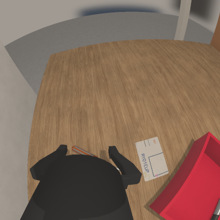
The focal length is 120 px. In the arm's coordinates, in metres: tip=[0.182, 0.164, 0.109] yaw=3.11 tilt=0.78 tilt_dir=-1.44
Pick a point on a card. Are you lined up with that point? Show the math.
Card: at (151, 158)
Spot straight below the gripper: (95, 156)
Offset right in the picture ≈ 0.115 m
Offset up in the picture ≈ -0.011 m
Picture right, in the arm's axes = (cos(yaw), sin(yaw)) = (cos(3.11), sin(3.11)) = (-1.000, 0.032)
Picture up, in the arm's axes = (-sin(yaw), cos(yaw)) = (-0.032, -1.000)
Move = offset right × picture right + offset up × picture up = 0.115 × (-1.000, 0.032) + (-0.011) × (-0.032, -1.000) = (-0.115, 0.015) m
Target = tip + move = (0.182, 0.164) + (-0.115, 0.015) = (0.067, 0.179) m
Distance to move = √((-0.115)² + 0.015²) = 0.116 m
Lined up (within 0.02 m)? 0.116 ≥ 0.02, so no
